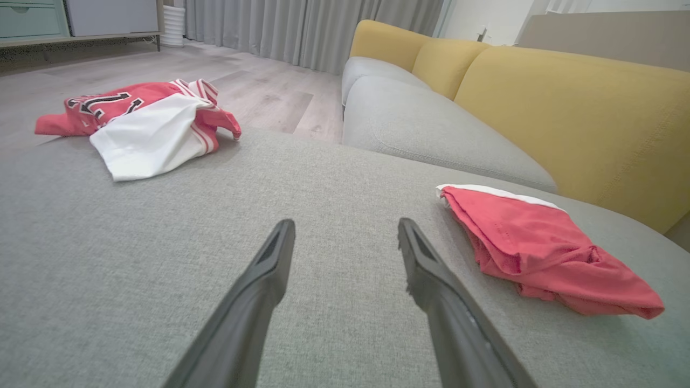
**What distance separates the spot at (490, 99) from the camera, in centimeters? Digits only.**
118.5

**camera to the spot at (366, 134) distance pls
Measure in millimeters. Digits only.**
715

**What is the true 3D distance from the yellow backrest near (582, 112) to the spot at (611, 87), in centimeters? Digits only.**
8.5

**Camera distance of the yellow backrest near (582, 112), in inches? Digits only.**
28.3

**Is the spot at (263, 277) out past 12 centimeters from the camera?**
no

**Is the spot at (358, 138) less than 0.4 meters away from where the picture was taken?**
no

